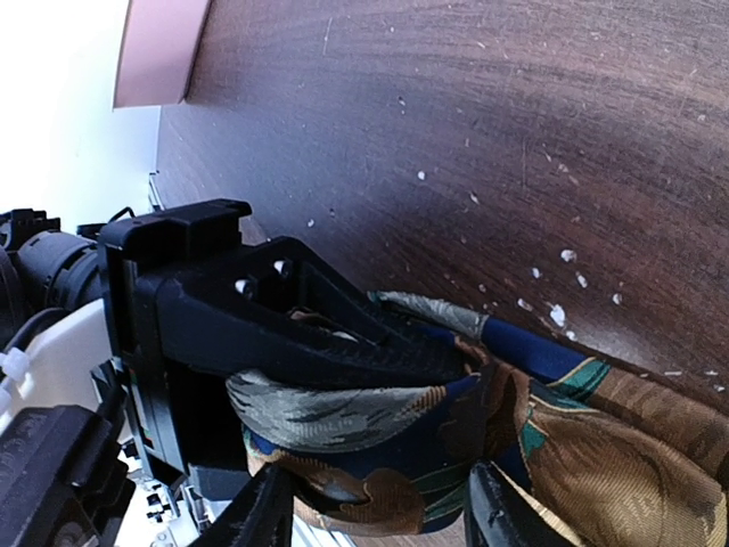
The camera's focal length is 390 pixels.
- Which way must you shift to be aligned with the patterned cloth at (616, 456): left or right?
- Right, no doubt.
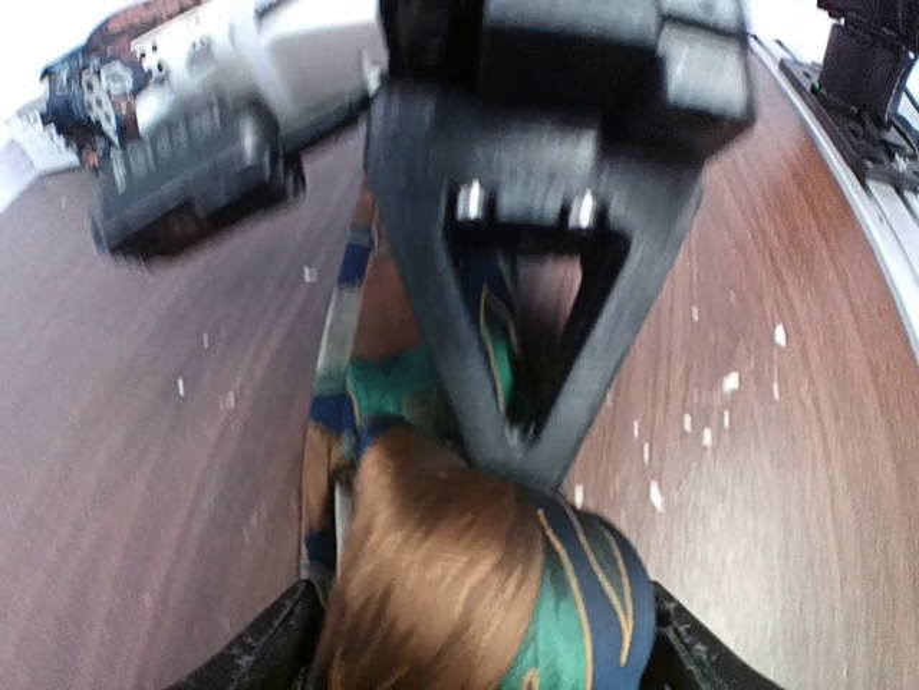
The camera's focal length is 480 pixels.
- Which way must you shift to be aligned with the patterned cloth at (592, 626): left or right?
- Right, no doubt.
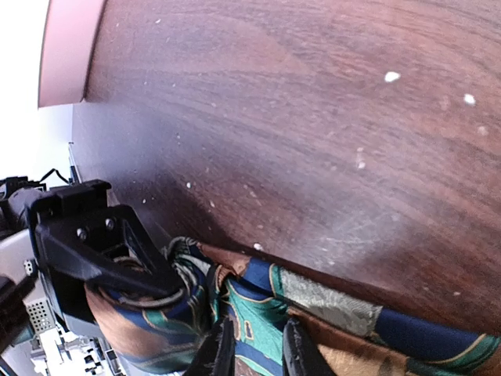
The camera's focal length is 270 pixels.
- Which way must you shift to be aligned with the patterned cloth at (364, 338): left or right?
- Right, no doubt.
